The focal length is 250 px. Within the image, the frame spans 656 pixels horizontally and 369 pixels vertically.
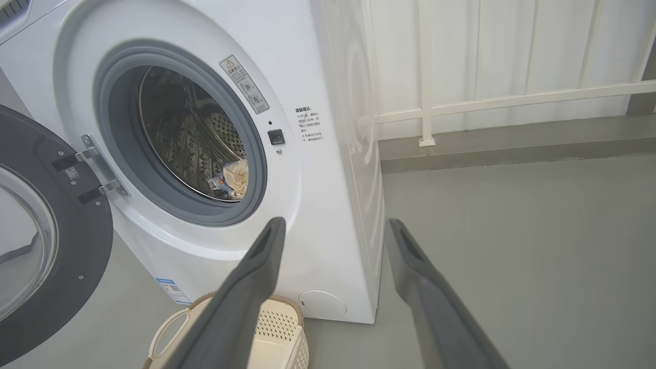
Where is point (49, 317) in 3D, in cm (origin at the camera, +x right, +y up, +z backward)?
(-49.0, -23.7, -41.4)

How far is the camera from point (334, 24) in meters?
0.333

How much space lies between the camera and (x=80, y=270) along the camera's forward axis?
1.471ft

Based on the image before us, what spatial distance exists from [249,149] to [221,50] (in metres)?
0.136

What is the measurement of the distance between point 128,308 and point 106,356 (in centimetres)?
15.1

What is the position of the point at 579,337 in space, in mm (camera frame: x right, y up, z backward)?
(450, -272, -410)

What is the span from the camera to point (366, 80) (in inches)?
21.71

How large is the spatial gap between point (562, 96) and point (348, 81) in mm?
944

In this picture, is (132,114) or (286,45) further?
(132,114)

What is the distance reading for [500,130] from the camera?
3.289 ft

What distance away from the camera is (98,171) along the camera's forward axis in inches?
18.31

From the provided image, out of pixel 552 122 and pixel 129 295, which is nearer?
pixel 129 295

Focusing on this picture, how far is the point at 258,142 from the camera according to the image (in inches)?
14.70

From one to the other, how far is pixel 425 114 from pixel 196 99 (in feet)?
2.630

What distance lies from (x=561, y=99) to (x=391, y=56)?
0.630 metres

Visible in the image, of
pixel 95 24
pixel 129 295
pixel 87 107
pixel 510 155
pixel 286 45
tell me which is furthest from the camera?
pixel 510 155

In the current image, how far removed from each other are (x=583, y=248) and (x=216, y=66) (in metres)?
0.849

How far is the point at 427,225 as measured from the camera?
0.754 meters

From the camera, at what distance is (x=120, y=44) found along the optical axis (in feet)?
1.115

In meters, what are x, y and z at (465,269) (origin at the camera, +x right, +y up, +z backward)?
(0.336, -0.206, -0.592)

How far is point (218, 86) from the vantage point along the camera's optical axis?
1.114 ft

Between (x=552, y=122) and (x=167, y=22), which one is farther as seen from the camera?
(x=552, y=122)

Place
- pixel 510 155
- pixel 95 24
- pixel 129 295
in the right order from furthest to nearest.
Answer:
1. pixel 510 155
2. pixel 129 295
3. pixel 95 24
